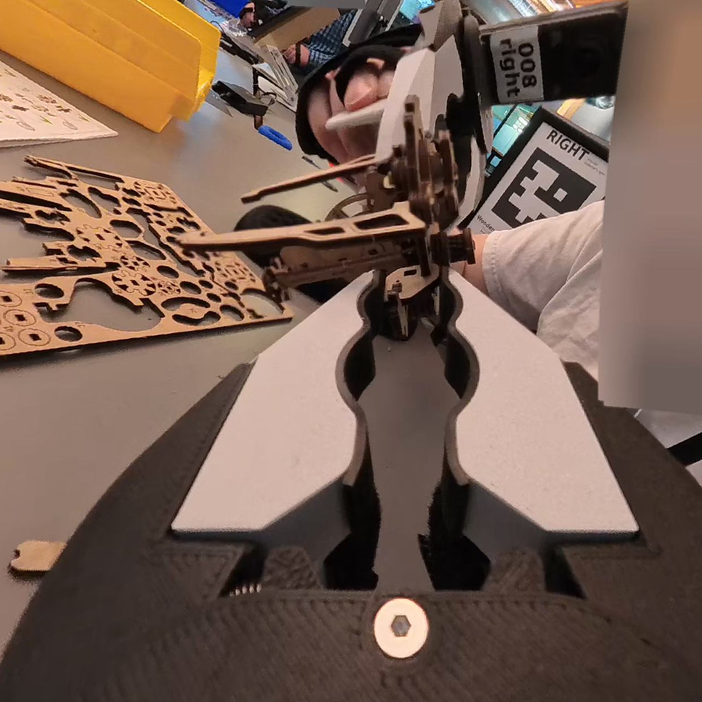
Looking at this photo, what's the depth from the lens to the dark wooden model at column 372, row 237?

Its depth is about 12.4 centimeters.

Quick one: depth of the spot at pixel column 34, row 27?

Depth: 41.2 centimeters.

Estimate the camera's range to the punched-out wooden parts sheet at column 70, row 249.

Roughly 26.7 centimeters.

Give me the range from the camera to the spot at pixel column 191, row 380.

Roughly 24.2 centimeters.

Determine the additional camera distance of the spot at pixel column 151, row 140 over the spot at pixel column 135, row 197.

Something like 10.7 centimeters.

